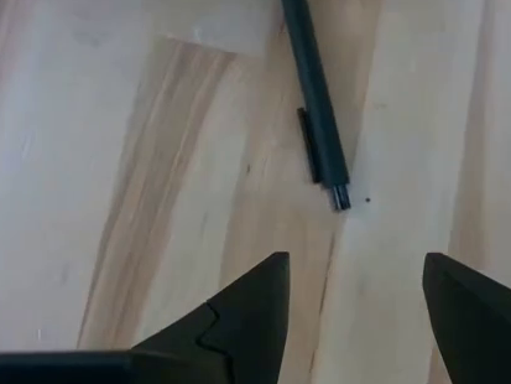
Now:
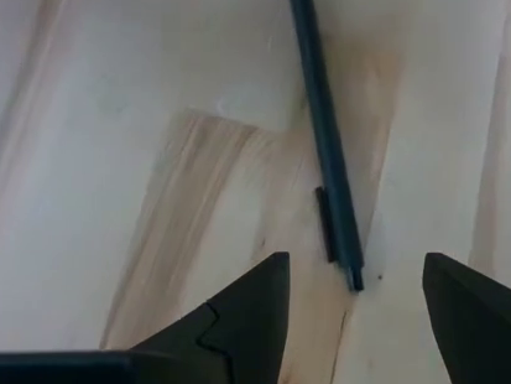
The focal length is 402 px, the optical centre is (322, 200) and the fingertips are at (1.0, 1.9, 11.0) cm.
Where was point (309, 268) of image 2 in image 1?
[295, 190]
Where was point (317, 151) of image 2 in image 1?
[298, 75]
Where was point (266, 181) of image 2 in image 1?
[248, 106]
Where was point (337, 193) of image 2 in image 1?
[320, 116]
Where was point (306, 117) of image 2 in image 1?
[285, 41]
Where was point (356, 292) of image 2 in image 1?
[344, 211]
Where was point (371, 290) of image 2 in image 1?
[359, 210]
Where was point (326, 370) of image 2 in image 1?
[316, 292]
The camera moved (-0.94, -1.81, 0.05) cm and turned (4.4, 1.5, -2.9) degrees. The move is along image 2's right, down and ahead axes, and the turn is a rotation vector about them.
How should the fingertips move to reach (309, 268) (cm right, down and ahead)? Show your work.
Match in image 1: (295, 190)
Lens distortion: small
Corrected for the turn = (295, 190) rotated by (-4.4, -1.5, 2.9) degrees = (284, 219)
Parallax in y = 219 - 268 = -49 px
Pixels from centre = 219 - 200 = 19 px
Depth = (focal length * move down - pixels from centre * move ahead) / parallax = (402 * (-1.81) - 19 * 0.05) / (-49) = (-727.62 - 0.95) / (-49) = -728.57 / (-49) = 14.9 cm
Right of the camera = (x - centre x) * depth / focal length = (309 - 322) * 14.9 / 402 = -0.5 cm
Down from the camera = (y - centre y) * depth / focal length = (268 - 200) * 14.9 / 402 = 2.5 cm
From the fingertips = (right, down, depth) - fingertips = (-0.5, 2.5, 14.9) - (1.0, 1.9, 11.0) = (-1.5, 0.6, 3.9) cm
Is that point where the fingertips would close? no
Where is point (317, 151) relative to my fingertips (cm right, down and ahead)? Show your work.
Match in image 1: (298, 75)
Lens distortion: small
Corrected for the turn = (298, 75) rotated by (-4.4, -1.5, 2.9) degrees = (293, 107)
Parallax in y = 107 - 151 = -44 px
Pixels from centre = 107 - 200 = -93 px
Depth = (focal length * move down - pixels from centre * move ahead) / parallax = (402 * (-1.81) - (-93) * 0.05) / (-44) = (-727.62 - (-4.65)) / (-44) = -722.97 / (-44) = 16.4 cm
Right of the camera = (x - centre x) * depth / focal length = (317 - 322) * 16.4 / 402 = -0.2 cm
Down from the camera = (y - centre y) * depth / focal length = (151 - 200) * 16.4 / 402 = -2.0 cm
From the fingertips = (right, down, depth) - fingertips = (-0.2, -2.0, 16.4) - (1.0, 1.9, 11.0) = (-1.2, -3.9, 5.4) cm
Is that point where the fingertips would close? no
